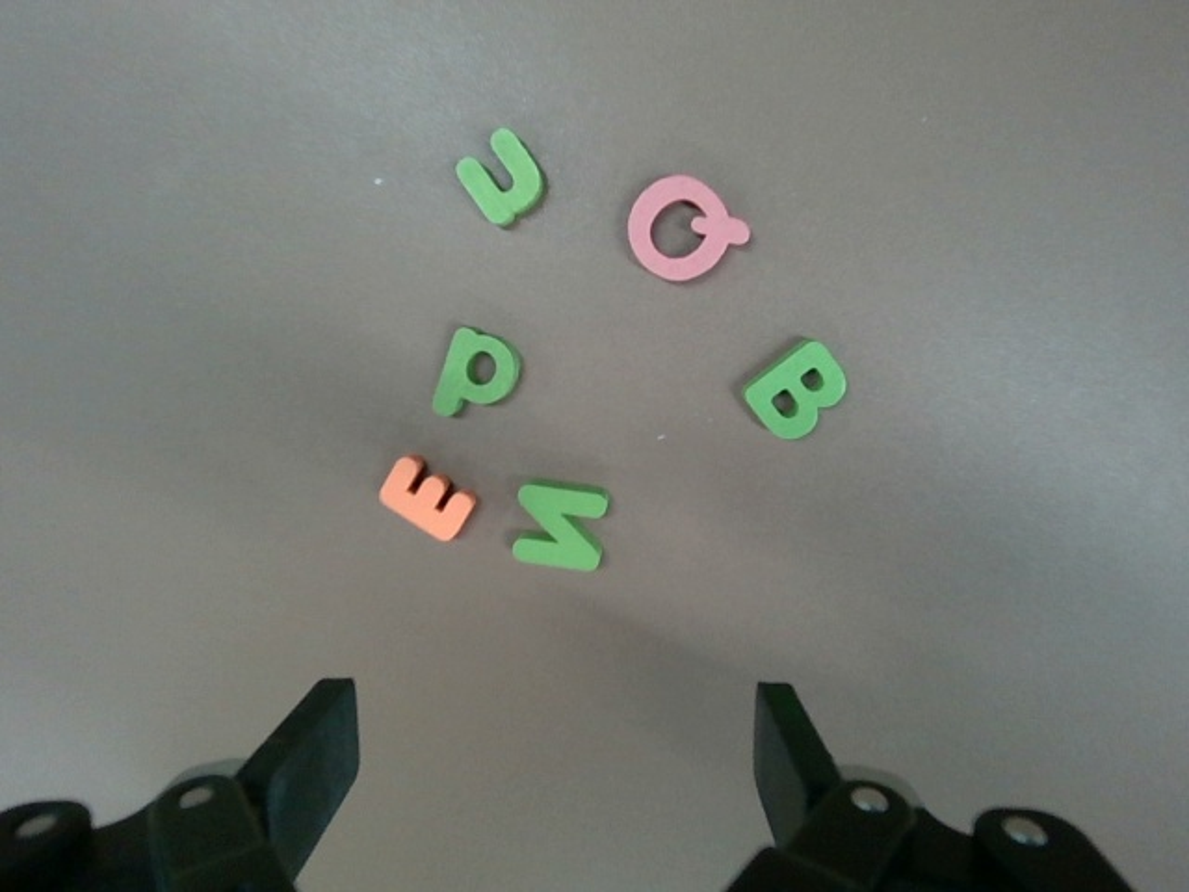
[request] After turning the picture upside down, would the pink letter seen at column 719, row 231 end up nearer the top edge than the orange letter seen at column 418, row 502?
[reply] No
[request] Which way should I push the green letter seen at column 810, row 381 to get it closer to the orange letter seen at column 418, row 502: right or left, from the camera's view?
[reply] Left
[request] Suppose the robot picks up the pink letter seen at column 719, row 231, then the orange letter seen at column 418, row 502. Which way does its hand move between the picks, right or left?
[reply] Left
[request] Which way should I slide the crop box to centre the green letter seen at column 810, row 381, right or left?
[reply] Right
